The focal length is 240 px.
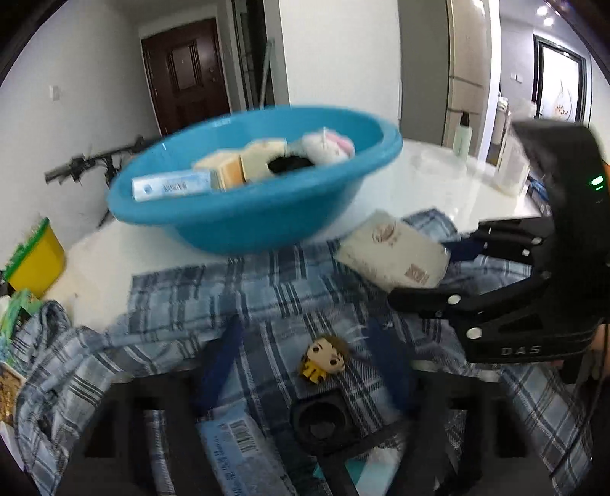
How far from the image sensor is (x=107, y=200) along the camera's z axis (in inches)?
6.49

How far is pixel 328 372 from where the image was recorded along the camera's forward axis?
5.24 inches

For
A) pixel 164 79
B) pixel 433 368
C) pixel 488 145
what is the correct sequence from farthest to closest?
pixel 164 79 → pixel 488 145 → pixel 433 368

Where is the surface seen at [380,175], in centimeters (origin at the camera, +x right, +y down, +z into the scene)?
(11.9, -12.8, 33.9)

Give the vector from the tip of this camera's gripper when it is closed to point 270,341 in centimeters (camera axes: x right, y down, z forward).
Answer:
(-2.5, 2.6, 3.1)

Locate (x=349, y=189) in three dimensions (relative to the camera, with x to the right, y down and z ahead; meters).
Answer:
(0.038, -0.057, 0.186)

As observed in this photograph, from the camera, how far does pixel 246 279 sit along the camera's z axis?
0.673ft

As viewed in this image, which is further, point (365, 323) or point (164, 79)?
point (164, 79)

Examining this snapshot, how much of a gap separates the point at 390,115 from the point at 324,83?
2.092 feet

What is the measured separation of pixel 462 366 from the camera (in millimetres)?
126

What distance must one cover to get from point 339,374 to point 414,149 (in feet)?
1.58

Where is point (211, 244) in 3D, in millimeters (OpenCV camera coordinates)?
(-81, -11, 192)

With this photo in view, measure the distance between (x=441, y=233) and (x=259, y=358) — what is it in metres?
0.22

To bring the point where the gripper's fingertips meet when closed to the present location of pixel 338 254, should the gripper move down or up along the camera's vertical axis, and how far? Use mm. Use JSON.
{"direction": "up", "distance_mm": 37}

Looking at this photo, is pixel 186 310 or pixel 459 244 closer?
pixel 459 244

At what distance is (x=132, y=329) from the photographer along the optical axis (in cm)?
16.7

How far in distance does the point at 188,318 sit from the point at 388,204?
259mm

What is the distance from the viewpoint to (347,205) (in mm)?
219

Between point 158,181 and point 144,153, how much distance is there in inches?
5.32

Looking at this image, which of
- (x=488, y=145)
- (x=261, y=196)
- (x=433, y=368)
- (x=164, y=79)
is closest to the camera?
(x=433, y=368)

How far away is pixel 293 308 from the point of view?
180mm

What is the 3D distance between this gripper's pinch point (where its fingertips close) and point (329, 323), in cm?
4.2

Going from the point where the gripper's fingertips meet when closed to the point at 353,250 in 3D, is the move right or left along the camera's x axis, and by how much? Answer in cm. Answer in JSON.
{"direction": "right", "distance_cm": 3.5}

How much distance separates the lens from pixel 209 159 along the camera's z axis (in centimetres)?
28.6

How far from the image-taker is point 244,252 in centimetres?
20.6

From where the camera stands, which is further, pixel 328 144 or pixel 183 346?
pixel 328 144
